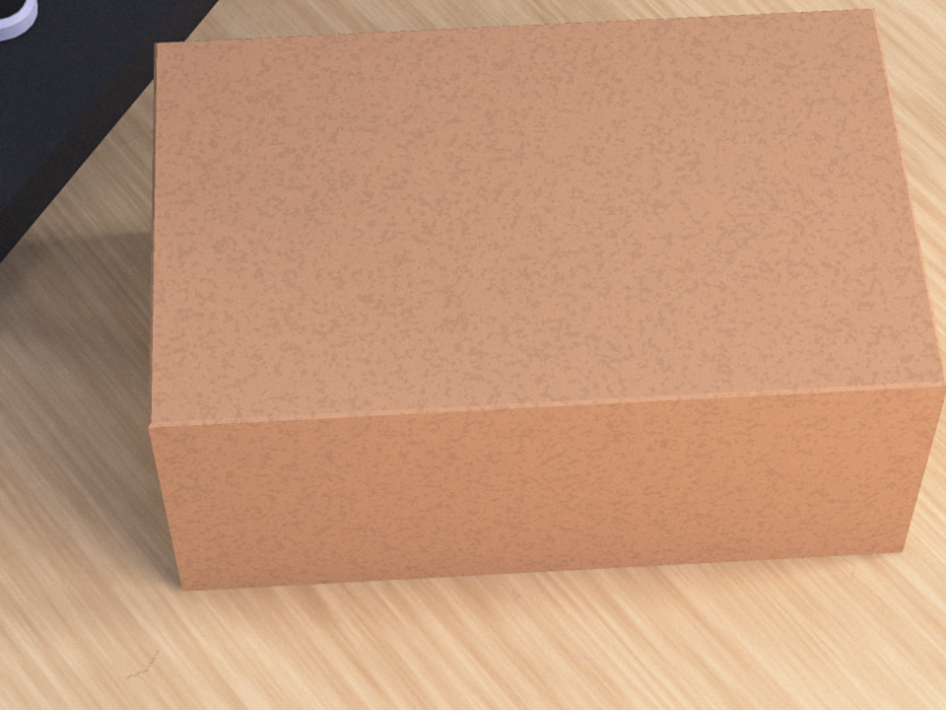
From the viewpoint of this shot, is the box at [535, 300] under 0.25 m away? -> Nope
How far is the point at [109, 11] from where the picture was taken? [metres] -> 0.721 m
So how far away from us is the point at [191, 136] in this picture? [metres] -> 0.617 m
From the camera, how far is the point at [906, 465]? [metres] -> 0.605 m
